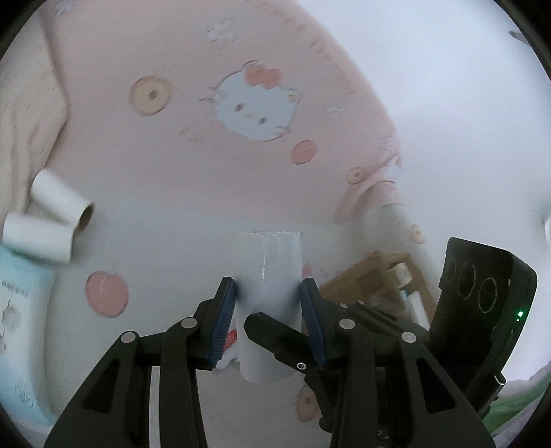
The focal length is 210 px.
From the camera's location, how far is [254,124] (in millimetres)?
374

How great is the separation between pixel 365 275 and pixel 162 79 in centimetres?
40.3

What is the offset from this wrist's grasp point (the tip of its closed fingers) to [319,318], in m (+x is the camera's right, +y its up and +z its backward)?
(0.020, -0.004, 0.047)

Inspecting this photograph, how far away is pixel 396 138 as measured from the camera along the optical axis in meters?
0.58

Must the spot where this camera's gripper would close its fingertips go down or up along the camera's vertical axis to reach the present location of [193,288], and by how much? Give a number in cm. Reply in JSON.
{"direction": "down", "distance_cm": 4.5}

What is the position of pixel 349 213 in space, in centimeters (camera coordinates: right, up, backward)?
(23.2, 4.7, -61.1)

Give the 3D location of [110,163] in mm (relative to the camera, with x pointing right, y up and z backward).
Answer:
(-249, 101, -240)

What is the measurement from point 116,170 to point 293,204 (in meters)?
0.40

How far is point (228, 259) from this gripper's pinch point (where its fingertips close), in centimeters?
21.6

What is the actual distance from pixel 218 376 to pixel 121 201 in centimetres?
27.4

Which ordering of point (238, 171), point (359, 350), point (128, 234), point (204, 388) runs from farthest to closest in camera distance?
point (238, 171), point (128, 234), point (204, 388), point (359, 350)

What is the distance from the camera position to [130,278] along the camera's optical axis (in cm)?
20.7

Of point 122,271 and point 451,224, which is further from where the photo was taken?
point 451,224

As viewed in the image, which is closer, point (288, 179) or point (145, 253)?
point (145, 253)

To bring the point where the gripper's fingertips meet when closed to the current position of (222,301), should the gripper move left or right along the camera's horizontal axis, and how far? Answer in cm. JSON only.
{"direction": "left", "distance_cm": 2.4}

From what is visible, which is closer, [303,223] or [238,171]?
[238,171]

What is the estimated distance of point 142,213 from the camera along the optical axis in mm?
267

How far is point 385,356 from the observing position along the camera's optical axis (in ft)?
0.21

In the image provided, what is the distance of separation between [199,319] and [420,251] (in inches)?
21.90

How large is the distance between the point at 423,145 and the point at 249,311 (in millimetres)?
799

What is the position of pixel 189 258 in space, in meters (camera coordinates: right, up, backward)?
(-0.120, -0.043, -0.286)

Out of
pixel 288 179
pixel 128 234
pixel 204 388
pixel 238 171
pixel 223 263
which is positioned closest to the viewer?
pixel 204 388

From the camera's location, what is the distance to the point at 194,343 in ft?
0.23

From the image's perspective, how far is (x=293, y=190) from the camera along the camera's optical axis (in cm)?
50.8

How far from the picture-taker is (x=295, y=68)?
12.54 inches

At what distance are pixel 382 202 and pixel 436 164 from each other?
300mm

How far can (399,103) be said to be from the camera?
53.7cm
